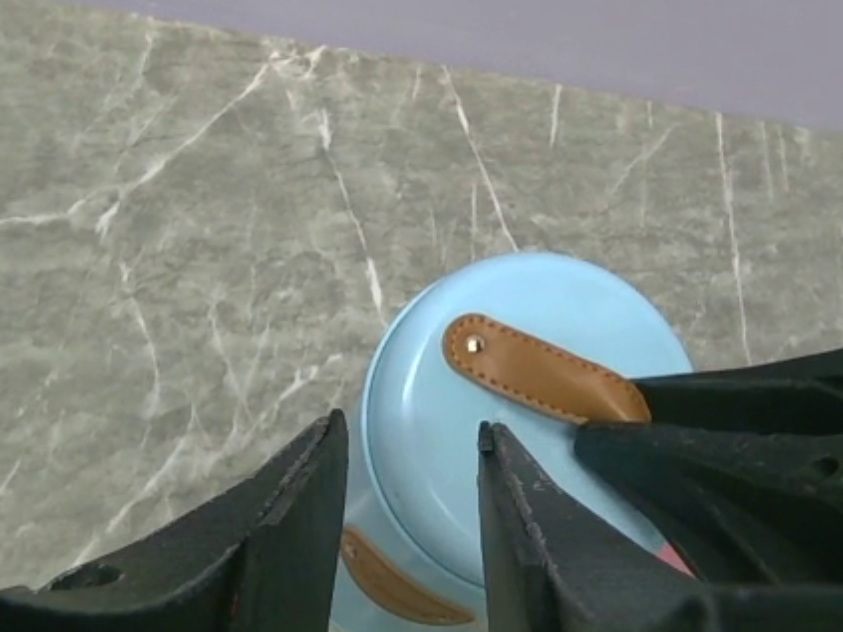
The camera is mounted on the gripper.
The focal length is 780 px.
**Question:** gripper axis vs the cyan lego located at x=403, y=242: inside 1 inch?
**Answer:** no cyan lego visible

